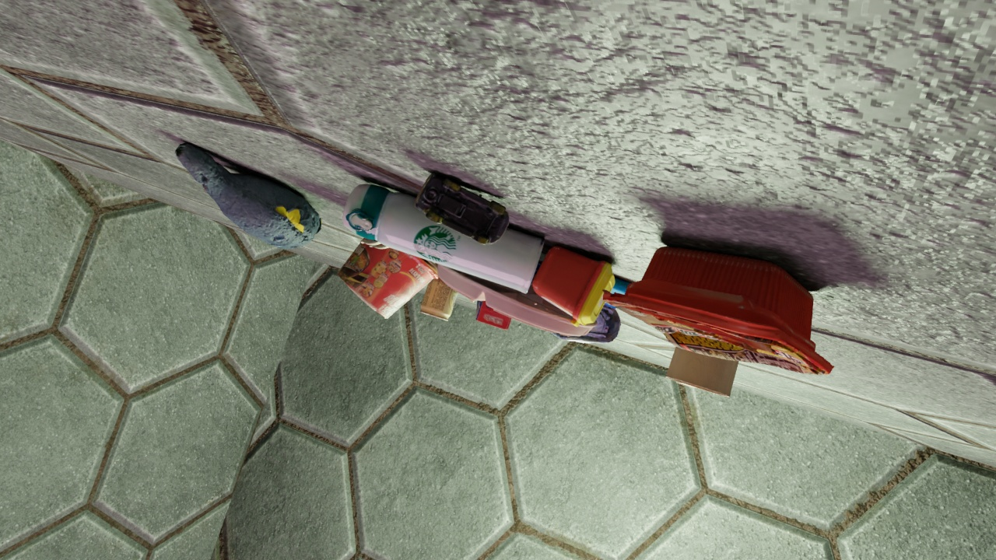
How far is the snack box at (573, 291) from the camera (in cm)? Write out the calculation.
Edges: (537, 270), (604, 303)
Real size across the view ≈ 8.8 cm
Size in pixels = √((604 - 537)² + (303 - 270)²) = 75 px
Focal length ≈ 710 px
Distance = focal length × real size / size in pixels = 710 × 8.8 / 75 = 83.3 cm
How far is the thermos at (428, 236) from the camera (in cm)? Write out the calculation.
Edges: (344, 206), (537, 268)
Real size across the view ≈ 23.0 cm
Size in pixels = √((537 - 344)² + (268 - 206)²) = 203 px
Distance = focal length × real size / size in pixels = 710 × 23.0 / 203 = 80.4 cm
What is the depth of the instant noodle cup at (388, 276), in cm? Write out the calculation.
Edges: (355, 249), (413, 297)
Real size across the view ≈ 12.1 cm
Size in pixels = √((413 - 355)² + (297 - 249)²) = 75 px
Distance = focal length × real size / size in pixels = 710 × 12.1 / 75 = 114.5 cm
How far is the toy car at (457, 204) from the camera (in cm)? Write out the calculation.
Edges: (422, 188), (504, 233)
Real size across the view ≈ 8.8 cm
Size in pixels = √((504 - 422)² + (233 - 188)²) = 94 px
Distance = focal length × real size / size in pixels = 710 × 8.8 / 94 = 66.5 cm
